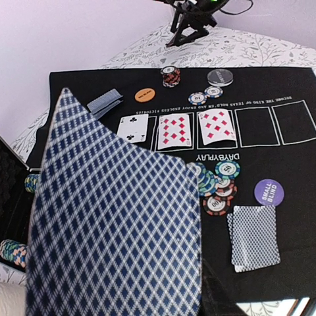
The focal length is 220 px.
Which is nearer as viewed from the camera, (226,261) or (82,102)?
(226,261)

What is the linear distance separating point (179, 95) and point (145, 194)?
43.6cm

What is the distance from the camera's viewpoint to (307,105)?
365 mm

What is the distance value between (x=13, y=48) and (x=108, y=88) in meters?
0.282

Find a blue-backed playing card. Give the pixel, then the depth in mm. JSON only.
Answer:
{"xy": [113, 230], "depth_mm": 65}

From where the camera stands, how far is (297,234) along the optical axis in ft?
0.832

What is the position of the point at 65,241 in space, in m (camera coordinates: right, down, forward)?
(-0.024, 0.022, 0.053)

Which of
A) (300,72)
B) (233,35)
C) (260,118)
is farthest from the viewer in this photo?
(233,35)

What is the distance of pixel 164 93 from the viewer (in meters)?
0.499

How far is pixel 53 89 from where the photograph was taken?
558mm

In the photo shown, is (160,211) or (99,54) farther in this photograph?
(99,54)

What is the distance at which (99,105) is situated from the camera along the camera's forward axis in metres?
0.525

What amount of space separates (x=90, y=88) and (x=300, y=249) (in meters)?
0.575

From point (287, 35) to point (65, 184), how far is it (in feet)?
2.556

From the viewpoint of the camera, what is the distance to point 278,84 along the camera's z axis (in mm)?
422

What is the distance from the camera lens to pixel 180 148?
1.293ft

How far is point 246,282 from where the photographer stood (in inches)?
9.48

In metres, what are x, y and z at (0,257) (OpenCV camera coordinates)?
(-0.276, 0.177, 0.301)
